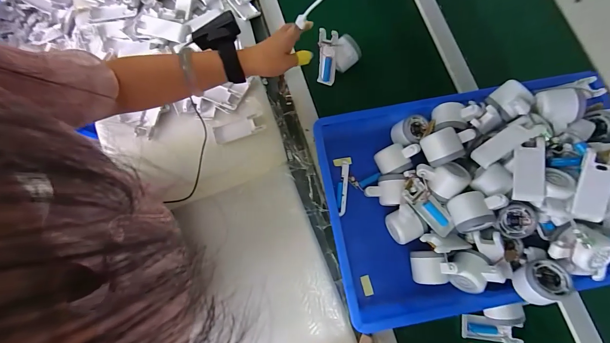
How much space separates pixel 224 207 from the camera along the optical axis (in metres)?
0.562

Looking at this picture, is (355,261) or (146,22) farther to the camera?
(146,22)

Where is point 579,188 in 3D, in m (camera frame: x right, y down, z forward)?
(0.408, 0.025, 0.423)

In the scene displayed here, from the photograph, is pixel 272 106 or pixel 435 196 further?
pixel 272 106

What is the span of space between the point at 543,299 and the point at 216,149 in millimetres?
602

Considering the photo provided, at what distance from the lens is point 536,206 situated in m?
0.440

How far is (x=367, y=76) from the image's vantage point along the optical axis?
74.0 cm

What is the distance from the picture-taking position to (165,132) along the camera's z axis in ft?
1.879

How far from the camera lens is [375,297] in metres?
0.517

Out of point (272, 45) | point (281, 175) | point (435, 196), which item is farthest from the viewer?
point (281, 175)

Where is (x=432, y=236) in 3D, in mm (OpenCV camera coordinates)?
(215, 110, 481)

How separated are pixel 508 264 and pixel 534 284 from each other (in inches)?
1.99

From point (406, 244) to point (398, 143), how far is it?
0.605 feet

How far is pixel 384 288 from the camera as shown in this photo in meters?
0.516

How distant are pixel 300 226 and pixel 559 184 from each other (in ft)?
1.378

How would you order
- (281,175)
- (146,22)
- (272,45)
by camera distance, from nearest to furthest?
(272,45)
(281,175)
(146,22)

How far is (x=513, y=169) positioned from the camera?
456 mm

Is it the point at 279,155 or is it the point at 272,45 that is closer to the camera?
the point at 272,45

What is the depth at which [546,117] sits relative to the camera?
0.461 metres

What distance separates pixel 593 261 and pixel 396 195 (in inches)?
11.32

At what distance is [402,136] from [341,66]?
19.4cm

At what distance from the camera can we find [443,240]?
0.481 meters

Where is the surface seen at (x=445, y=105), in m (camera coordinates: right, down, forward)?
(0.254, -0.120, 0.515)
